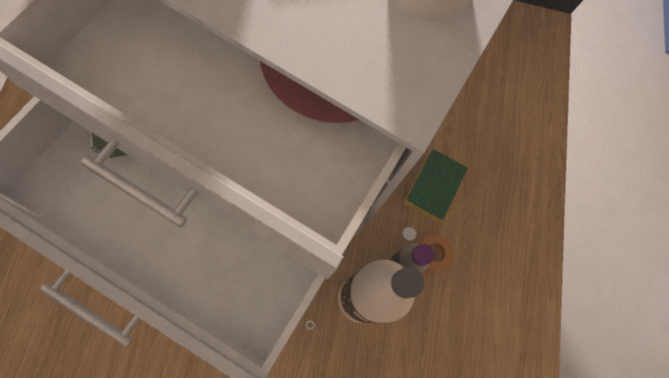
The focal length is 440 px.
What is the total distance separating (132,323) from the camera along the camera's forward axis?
0.449 meters

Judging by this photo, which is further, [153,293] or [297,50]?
[153,293]

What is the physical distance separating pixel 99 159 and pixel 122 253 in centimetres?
15.5

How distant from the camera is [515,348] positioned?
725mm

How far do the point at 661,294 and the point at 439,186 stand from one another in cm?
138.8

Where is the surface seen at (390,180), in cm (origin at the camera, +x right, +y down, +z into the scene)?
(5.9, -0.9, 47.2)

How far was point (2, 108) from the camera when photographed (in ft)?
2.474

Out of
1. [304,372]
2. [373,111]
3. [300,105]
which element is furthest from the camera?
[304,372]

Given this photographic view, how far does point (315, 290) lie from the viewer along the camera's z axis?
1.494ft

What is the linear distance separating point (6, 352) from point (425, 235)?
0.669m

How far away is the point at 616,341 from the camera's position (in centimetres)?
155.3

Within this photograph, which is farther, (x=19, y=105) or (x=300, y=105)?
(x=19, y=105)

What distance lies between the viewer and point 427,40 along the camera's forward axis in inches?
16.30

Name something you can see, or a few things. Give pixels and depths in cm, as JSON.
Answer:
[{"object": "coin", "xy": [409, 234], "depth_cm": 76.1}, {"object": "sponge", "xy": [435, 186], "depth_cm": 76.2}, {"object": "bottle", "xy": [414, 257], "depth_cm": 61.9}]

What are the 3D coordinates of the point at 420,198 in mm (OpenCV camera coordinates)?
(147, 17, 753)

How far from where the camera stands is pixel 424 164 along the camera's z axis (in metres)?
0.780

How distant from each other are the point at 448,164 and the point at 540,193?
18.8cm

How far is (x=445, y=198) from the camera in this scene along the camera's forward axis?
0.758m
